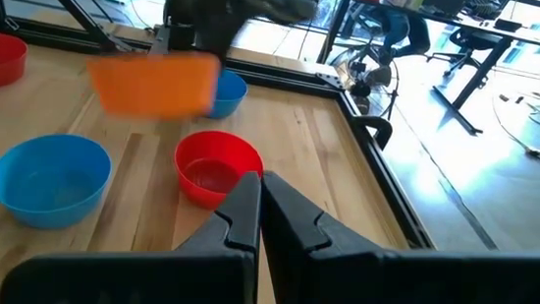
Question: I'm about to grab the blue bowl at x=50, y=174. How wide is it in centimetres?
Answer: 11.9 centimetres

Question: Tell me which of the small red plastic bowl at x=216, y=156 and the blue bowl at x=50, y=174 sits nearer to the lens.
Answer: The blue bowl

